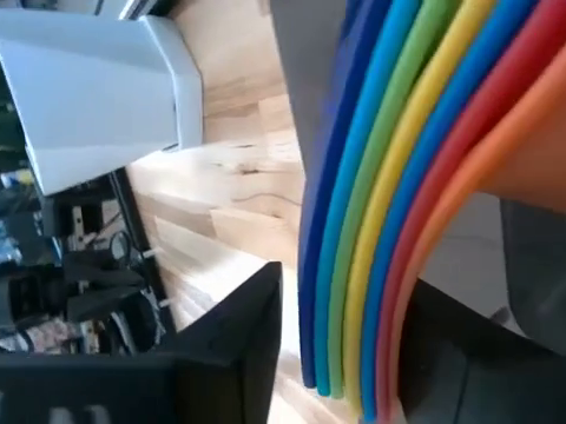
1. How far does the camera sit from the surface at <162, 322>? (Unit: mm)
About 791 mm.
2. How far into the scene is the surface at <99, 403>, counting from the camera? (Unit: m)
About 0.035 m.
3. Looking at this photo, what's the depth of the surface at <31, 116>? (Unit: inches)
About 10.6 in.
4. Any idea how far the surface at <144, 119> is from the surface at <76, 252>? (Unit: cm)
About 18.8 cm.
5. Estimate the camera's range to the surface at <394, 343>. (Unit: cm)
About 8.2 cm.
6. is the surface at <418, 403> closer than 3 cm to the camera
No.
